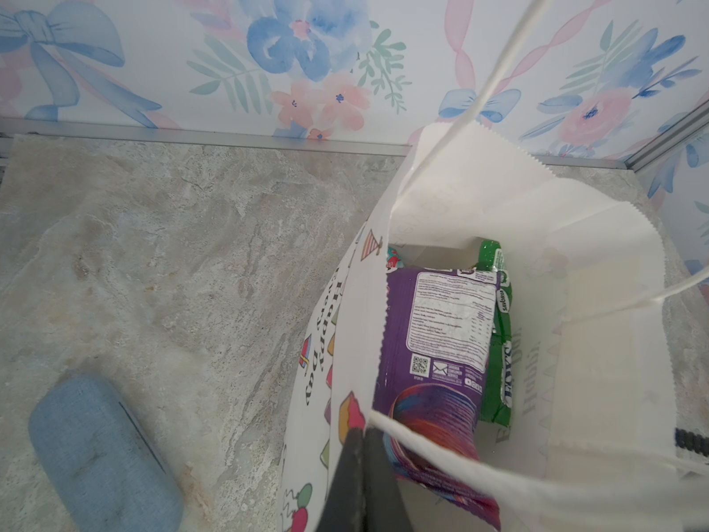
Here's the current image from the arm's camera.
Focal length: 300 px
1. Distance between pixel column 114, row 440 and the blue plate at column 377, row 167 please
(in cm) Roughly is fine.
The camera can't see the blue plate from here.
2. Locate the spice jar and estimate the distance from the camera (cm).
I can't tell, because I don't see any spice jar.
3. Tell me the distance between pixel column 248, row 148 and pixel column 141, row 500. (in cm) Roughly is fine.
I get 39 centimetres.
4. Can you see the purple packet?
yes
